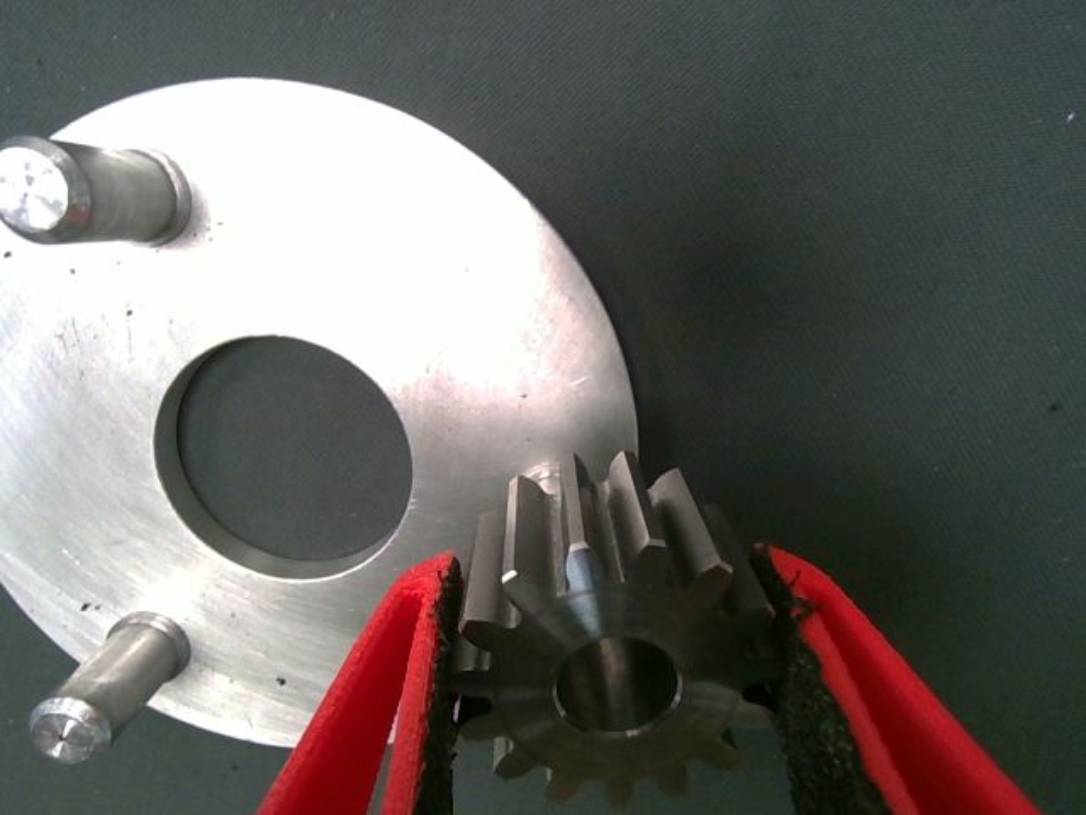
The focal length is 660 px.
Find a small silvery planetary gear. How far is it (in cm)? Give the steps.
Position in the image: (616, 618)
Edges: (462, 619), (767, 636)
Size in the image = sqrt((767 - 462)^2 + (636 - 619)^2) = 305 px
Physical size ≈ 3.7 cm
Distance from the camera = focal length * physical size / size in the image = 660 * 3.7 / 305 = 8.0 cm
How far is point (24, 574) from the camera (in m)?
0.131
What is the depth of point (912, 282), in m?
0.119
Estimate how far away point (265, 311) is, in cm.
11.5
